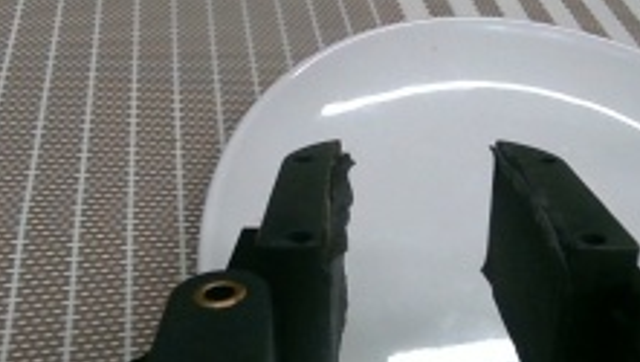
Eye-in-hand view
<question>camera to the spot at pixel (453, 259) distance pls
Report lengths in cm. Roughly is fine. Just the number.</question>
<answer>17</answer>
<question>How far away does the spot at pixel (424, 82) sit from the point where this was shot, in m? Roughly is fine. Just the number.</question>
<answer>0.21</answer>
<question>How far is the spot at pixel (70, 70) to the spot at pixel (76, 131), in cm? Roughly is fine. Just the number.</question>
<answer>3</answer>
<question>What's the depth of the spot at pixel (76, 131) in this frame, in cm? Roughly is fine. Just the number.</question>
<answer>19</answer>
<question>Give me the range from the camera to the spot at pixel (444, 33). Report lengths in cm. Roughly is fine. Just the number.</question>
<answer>21</answer>
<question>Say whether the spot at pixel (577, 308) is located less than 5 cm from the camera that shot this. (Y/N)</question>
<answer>N</answer>
